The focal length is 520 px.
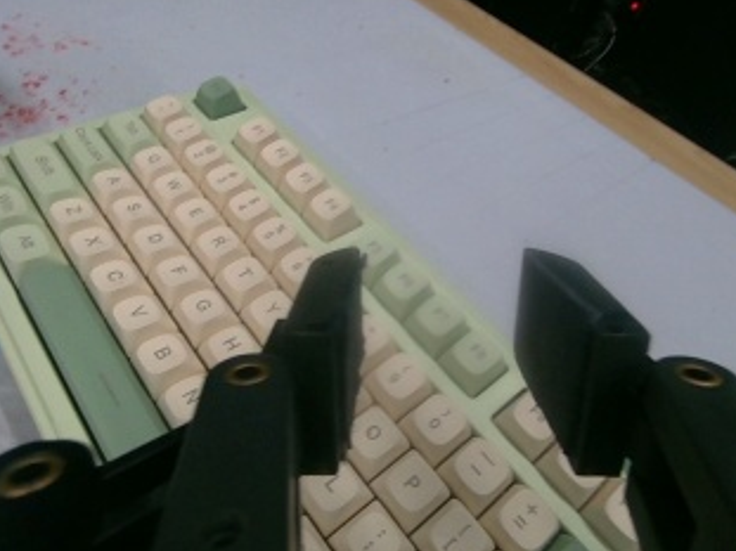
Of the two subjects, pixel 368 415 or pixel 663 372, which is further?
pixel 368 415

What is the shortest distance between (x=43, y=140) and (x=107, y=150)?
0.026 metres

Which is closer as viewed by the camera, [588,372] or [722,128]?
[588,372]

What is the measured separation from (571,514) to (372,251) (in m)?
0.112

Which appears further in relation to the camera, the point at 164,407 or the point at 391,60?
the point at 391,60

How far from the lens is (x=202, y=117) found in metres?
0.254

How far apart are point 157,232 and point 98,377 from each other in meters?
0.061

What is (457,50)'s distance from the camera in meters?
0.409

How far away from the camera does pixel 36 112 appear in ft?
0.925

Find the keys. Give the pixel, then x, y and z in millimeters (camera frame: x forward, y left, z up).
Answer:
[192, 277], at (189, 63, -1)

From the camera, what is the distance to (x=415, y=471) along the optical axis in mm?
153

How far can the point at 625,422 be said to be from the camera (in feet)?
0.245

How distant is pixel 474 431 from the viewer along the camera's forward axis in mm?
165

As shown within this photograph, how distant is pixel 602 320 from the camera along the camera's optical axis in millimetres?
74

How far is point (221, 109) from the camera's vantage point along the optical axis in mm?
255

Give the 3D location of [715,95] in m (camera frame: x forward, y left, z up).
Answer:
(1.423, -1.007, 0.521)

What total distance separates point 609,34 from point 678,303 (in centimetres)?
173.4

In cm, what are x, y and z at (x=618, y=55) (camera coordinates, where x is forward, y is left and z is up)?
(167.9, -84.6, 74.2)
